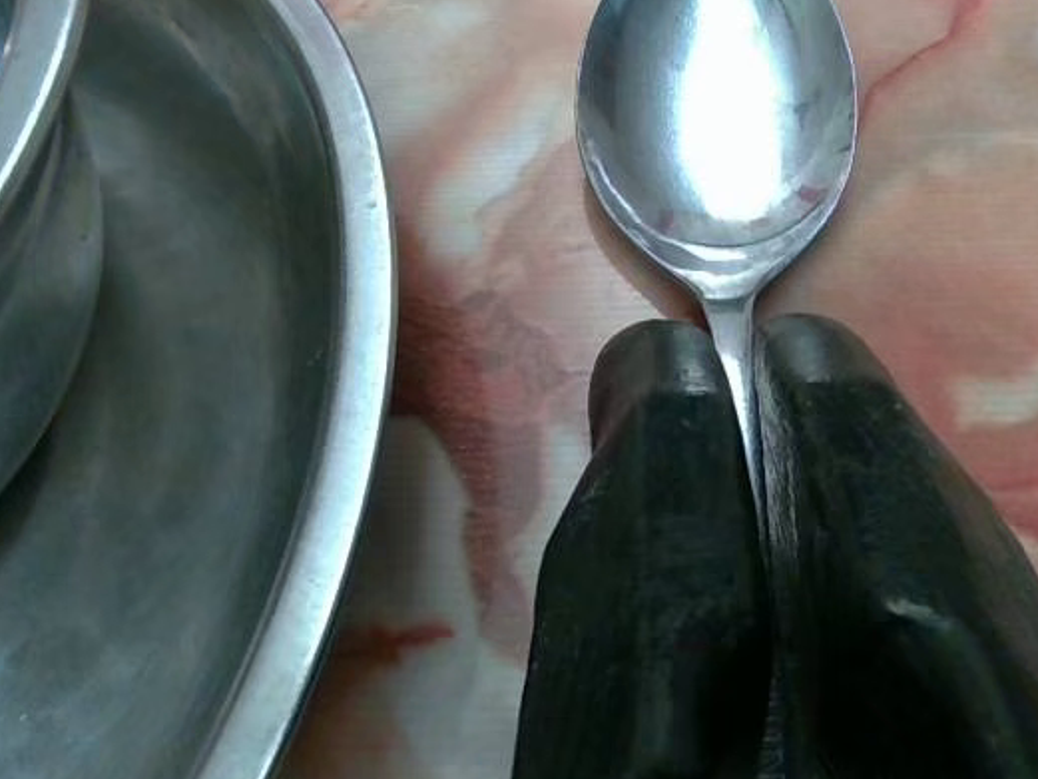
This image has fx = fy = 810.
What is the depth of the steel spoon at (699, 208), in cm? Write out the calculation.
Real span ≈ 3.3 cm
Opposite edges: (589, 180), (813, 237)
Apparent span = √((813 - 589)² + (237 - 180)²) = 231 px
Distance = focal length × real span / apparent span = 810 × 3.3 / 231 = 11.6 cm
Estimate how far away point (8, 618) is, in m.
0.09
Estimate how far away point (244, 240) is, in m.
0.11
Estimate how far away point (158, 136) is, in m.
0.12
